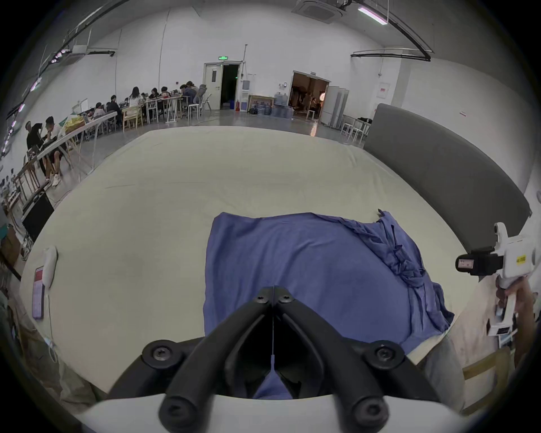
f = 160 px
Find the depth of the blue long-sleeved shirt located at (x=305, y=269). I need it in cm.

29.3

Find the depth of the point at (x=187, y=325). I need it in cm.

18.9

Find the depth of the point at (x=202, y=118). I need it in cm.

388.1

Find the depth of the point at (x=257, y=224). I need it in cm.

36.7

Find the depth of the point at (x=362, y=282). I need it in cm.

28.1

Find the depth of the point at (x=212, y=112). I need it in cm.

504.3

